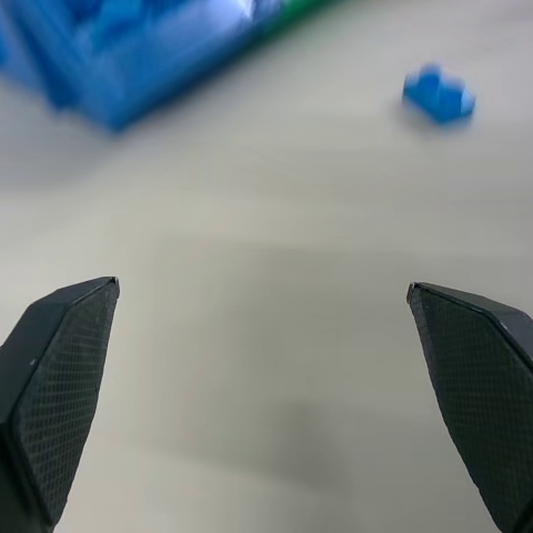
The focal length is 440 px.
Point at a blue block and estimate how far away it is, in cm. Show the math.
Position in the image: (442, 97)
Edge pixels: (426, 113), (452, 78)
Span in the image = sqrt((452 - 426)**2 + (113 - 78)**2) = 44 px
Actual span ~ 1.9 cm
Depth = focal length * actual span / span in the image = 440 * 1.9 / 44 = 19.0 cm
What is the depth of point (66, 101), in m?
0.223
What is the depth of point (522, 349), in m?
0.066
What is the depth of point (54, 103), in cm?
22.1
